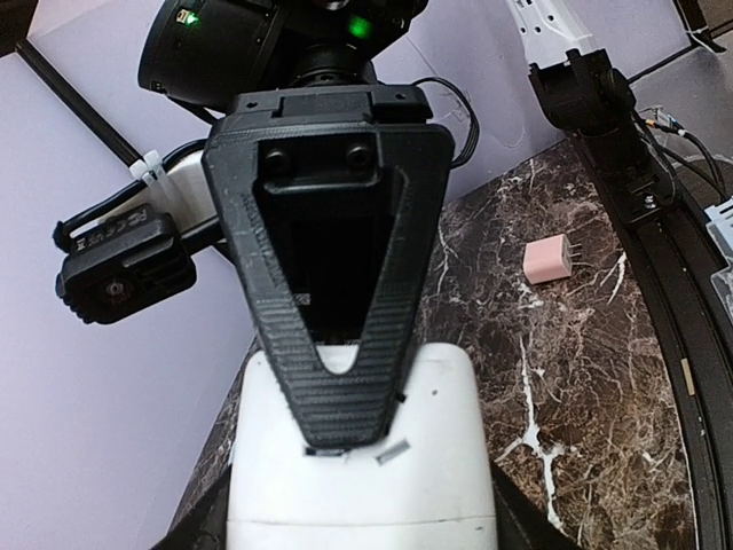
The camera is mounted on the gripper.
Looking at pixel column 378, row 479 and pixel column 196, row 468, what sits nearer the lens is pixel column 378, row 479.
The distance between the camera and pixel column 456, row 429 comes out to 8cm.
The estimated depth of pixel column 233, row 70 from the camera is 16cm.
Measured from the camera, pixel column 167, row 395 is 66cm away.
The estimated depth of pixel column 395, row 261 from the camera is 8cm.
The image puts pixel column 316, row 154 at a depth of 9cm.
